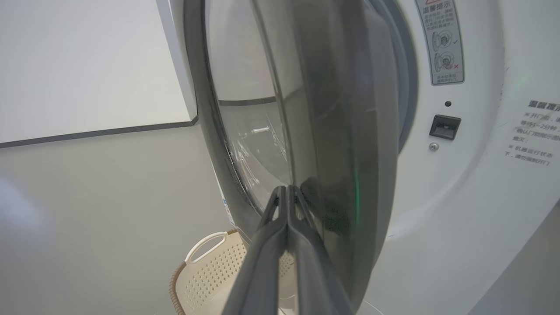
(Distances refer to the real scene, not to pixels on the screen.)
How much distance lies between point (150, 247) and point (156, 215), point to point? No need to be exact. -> 14 centimetres
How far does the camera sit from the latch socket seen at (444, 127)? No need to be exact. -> 18 centimetres
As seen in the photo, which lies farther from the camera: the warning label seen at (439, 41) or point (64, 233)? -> Point (64, 233)
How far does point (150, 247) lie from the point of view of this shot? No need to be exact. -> 64 centimetres
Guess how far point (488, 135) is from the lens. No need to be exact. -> 15 centimetres
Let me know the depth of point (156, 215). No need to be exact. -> 75 centimetres
